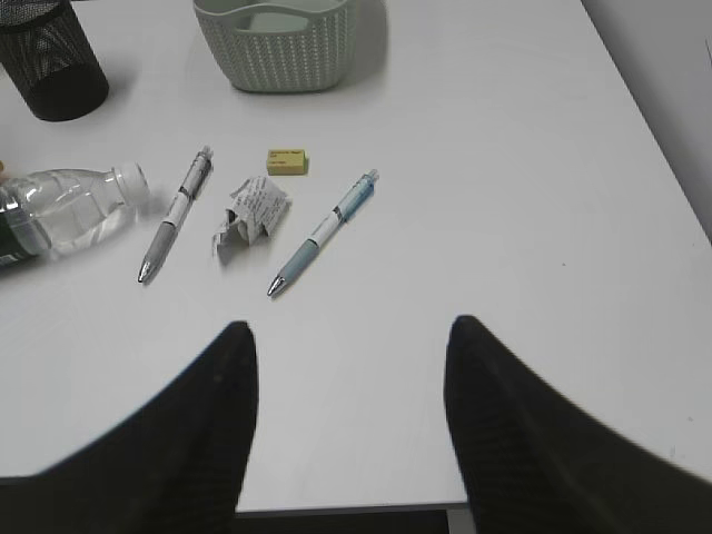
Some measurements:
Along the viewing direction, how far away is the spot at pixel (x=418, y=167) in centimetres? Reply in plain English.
The z-distance from the camera to the spot at pixel (x=418, y=167) is 46.9 centimeters.
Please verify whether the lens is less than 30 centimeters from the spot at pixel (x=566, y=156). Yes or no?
No
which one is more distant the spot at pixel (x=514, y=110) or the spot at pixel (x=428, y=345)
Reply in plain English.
Of the spot at pixel (x=514, y=110) and the spot at pixel (x=428, y=345), the one sitting further away is the spot at pixel (x=514, y=110).
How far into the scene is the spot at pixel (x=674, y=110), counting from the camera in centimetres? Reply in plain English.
The camera sees the spot at pixel (x=674, y=110) at a depth of 48.9 centimeters.
